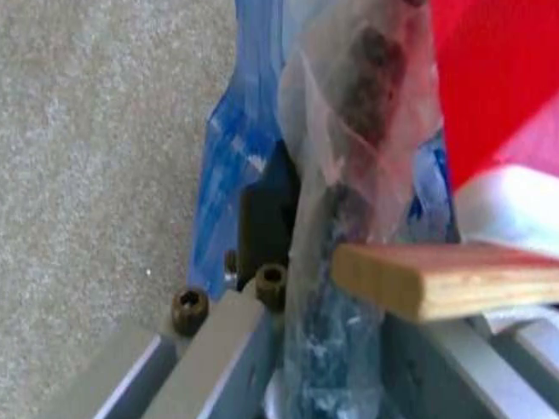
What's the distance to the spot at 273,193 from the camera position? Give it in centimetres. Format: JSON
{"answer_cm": 12.7}
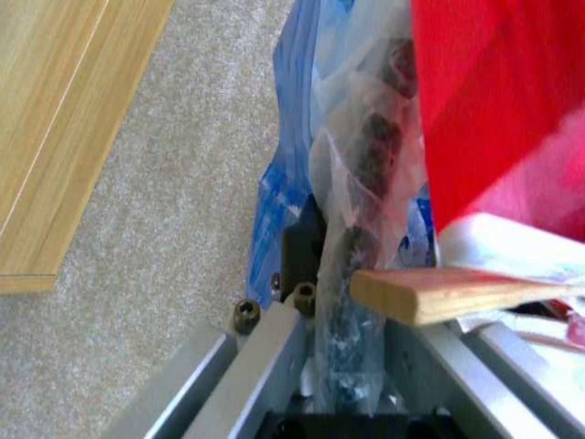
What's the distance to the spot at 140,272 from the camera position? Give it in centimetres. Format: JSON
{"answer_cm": 38.8}
